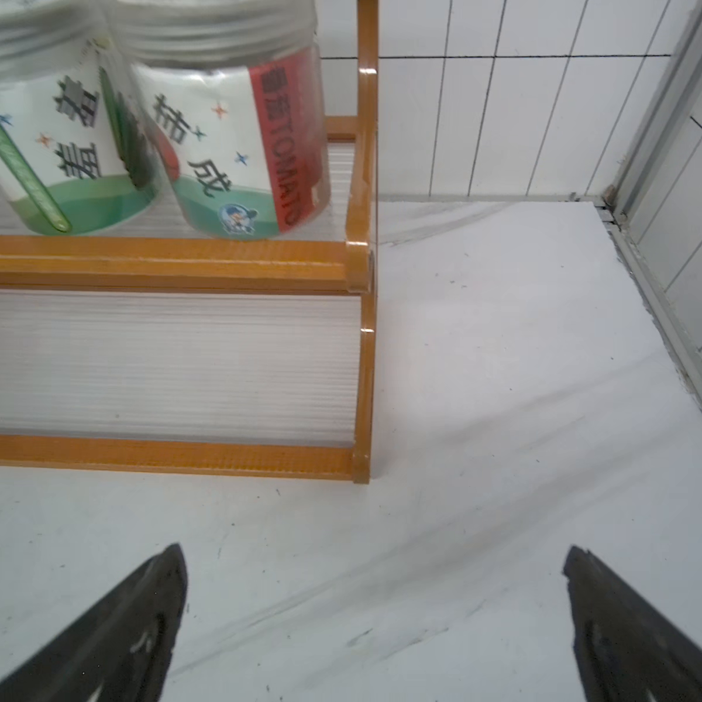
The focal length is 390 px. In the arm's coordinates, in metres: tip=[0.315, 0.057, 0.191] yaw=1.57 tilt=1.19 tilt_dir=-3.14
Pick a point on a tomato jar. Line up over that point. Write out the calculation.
Tomato jar: pixel (241, 133)
Going straight down, the gripper lands at: (377, 660)
Gap right in the image ≈ -0.055 m
Gap up in the image ≈ 0.144 m
Image right, in the arm's axes = (cos(yaw), sin(yaw)) = (cos(1.57), sin(1.57)) = (0.001, 1.000)
Image up, in the arm's axes = (-sin(yaw), cos(yaw)) = (-1.000, 0.001)
Move = gap right × image right + gap up × image up = -0.055 × (0.001, 1.000) + 0.144 × (-1.000, 0.001) = (-0.144, -0.055) m
Goal = tip + move = (0.315, 0.057) + (-0.144, -0.055) = (0.171, 0.002) m
Length of the move = √((-0.144)² + (-0.055)²) = 0.154 m
Lined up before moving (within 0.02 m)? 0.154 ≥ 0.02, so no
